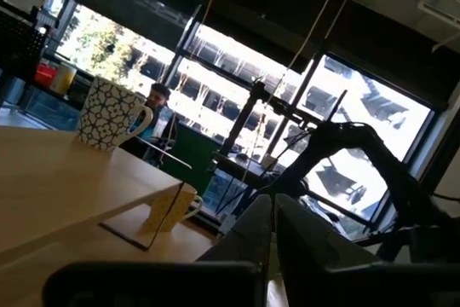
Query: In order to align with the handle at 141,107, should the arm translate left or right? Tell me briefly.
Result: Left, as far as I can tell.
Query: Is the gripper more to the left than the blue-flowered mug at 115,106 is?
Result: no
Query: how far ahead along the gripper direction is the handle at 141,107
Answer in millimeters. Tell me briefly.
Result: Still 342 mm.
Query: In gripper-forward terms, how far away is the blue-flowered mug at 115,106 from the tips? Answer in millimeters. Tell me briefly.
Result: Roughly 333 mm ahead of the tips.
